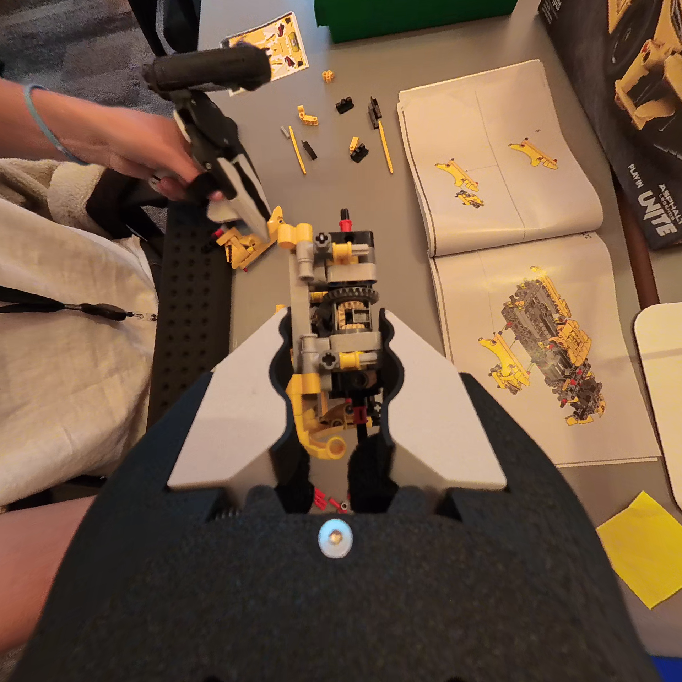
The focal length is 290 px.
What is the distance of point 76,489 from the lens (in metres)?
0.407

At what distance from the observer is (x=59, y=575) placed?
1.92 inches

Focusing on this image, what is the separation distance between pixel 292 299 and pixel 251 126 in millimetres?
468

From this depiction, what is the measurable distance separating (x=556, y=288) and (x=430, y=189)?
7.63 inches

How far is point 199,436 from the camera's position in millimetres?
72

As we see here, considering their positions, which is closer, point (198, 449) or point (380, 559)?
point (380, 559)

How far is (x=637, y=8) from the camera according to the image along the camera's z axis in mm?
291

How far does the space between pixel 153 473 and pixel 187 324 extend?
14.18 inches

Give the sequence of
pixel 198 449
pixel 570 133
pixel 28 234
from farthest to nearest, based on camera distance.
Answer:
pixel 570 133
pixel 28 234
pixel 198 449

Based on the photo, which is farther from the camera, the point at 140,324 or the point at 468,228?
the point at 140,324

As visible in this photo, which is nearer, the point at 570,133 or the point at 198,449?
the point at 198,449

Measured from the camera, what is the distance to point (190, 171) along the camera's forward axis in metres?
0.325

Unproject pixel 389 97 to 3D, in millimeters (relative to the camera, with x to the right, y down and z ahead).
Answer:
(71, -359, 422)

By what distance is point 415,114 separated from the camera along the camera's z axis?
1.336 feet

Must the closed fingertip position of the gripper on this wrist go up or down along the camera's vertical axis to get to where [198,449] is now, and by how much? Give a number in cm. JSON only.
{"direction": "down", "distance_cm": 4.1}

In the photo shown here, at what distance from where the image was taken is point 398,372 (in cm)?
9.6

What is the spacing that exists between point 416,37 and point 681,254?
1.523 feet

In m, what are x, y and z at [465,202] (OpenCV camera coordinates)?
(0.153, -0.171, 0.353)

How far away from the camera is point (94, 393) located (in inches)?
13.37

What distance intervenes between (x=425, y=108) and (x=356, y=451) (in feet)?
1.614

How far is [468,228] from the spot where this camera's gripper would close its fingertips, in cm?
27.0

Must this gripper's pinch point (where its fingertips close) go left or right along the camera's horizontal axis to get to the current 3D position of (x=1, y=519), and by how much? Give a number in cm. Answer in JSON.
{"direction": "left", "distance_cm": 29.6}

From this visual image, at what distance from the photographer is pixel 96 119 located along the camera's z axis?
0.292 m

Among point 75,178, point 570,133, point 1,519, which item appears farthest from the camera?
point 75,178

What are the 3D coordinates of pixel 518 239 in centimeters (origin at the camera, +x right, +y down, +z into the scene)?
(21.1, -12.1, 34.2)

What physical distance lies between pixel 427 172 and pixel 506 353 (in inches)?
10.07

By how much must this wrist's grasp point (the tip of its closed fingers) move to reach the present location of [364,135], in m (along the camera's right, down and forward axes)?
(0.035, -0.285, 0.265)
